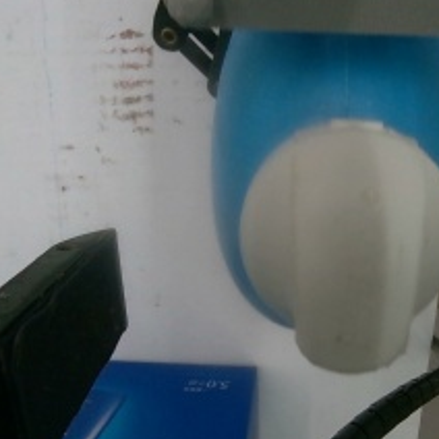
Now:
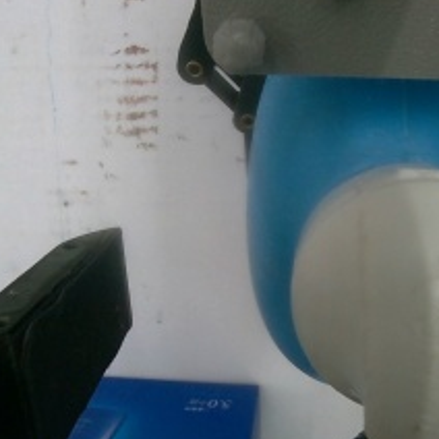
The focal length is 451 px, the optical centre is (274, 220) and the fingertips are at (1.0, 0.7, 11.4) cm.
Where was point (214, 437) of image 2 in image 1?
[212, 419]
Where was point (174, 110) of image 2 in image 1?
[170, 94]
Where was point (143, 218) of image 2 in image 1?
[141, 202]
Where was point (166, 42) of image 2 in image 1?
[149, 16]
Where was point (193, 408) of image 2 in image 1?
[192, 389]
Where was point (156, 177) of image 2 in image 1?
[152, 160]
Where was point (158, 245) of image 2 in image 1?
[155, 228]
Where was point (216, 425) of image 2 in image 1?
[214, 406]
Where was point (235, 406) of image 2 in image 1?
[232, 387]
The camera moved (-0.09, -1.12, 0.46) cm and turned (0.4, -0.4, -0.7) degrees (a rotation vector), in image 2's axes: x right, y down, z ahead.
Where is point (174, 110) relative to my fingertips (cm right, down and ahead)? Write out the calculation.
Match in image 1: (170, 94)
Lens distortion: small
With the camera's turn undone = (170, 94) rotated by (-0.4, 0.4, 0.7) degrees = (175, 96)
Disparity in y = 96 - 110 = -14 px
Pixels from centre = 96 - 220 = -124 px
Depth = (focal length * move down - pixels from centre * move ahead) / disparity = (451 * (-1.12) - (-124) * 0.46) / (-14) = (-505.12 - (-57.04)) / (-14) = -448.08 / (-14) = 32.0 cm
Right of the camera = (x - centre x) * depth / focal length = (174 - 274) * 32.0 / 451 = -7.1 cm
Down from the camera = (y - centre y) * depth / focal length = (110 - 220) * 32.0 / 451 = -7.8 cm
Offset = (right, down, depth) - fingertips = (-7.1, -7.8, 32.0) - (1.0, 0.7, 11.4) = (-8.1, -8.5, 20.6) cm
Would closing now pinch that exact spot? no
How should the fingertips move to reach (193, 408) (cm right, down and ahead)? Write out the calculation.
Match in image 1: (192, 389)
Lens distortion: small
With the camera's turn undone = (192, 389) rotated by (-0.4, 0.4, 0.7) degrees = (193, 391)
Disparity in y = 391 - 408 = -17 px
Pixels from centre = 391 - 220 = 171 px
Depth = (focal length * move down - pixels from centre * move ahead) / disparity = (451 * (-1.12) - 171 * 0.46) / (-17) = (-505.12 - 78.66) / (-17) = -583.78 / (-17) = 34.3 cm
Right of the camera ~ -6.2 cm
Down from the camera ~ 14.5 cm
Offset = (right, down, depth) - fingertips = (-6.2, 14.5, 34.3) - (1.0, 0.7, 11.4) = (-7.2, 13.8, 22.9) cm
Would closing now pinch that exact spot? no
